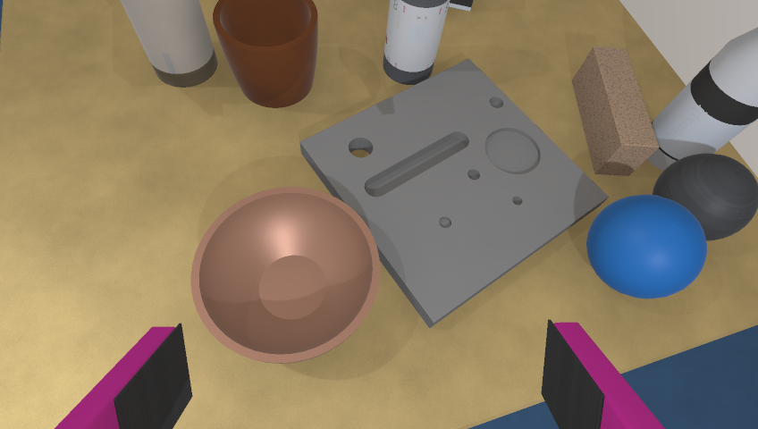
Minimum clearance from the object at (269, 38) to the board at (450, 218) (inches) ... 1.6
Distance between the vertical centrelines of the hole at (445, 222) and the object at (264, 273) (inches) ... 4.3
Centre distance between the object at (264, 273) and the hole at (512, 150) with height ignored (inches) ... 7.4
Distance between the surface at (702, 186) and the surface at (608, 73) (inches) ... 4.5
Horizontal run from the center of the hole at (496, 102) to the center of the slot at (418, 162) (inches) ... 3.5
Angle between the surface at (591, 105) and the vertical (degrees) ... 0
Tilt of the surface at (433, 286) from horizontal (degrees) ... 0
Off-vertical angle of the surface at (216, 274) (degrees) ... 34
